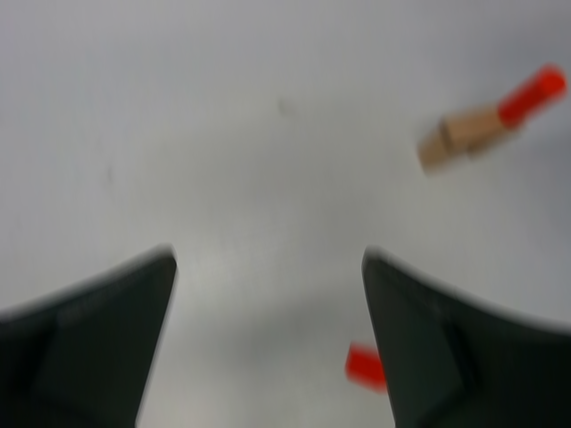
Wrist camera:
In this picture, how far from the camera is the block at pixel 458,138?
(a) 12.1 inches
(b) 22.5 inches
a
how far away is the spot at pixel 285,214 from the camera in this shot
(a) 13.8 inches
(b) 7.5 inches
a
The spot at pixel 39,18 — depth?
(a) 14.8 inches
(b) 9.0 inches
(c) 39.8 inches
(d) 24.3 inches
a
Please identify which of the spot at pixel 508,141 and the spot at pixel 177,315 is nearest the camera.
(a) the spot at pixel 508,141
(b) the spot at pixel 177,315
b
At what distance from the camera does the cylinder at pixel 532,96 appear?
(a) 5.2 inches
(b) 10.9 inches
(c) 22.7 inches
b
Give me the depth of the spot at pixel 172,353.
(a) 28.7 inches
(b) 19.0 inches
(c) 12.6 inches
c
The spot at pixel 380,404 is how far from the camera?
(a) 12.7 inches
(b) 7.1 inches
a
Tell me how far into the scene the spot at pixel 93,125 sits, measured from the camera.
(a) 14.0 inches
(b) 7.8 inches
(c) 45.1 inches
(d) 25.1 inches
a
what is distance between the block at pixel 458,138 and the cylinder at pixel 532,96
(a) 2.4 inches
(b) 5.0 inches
a
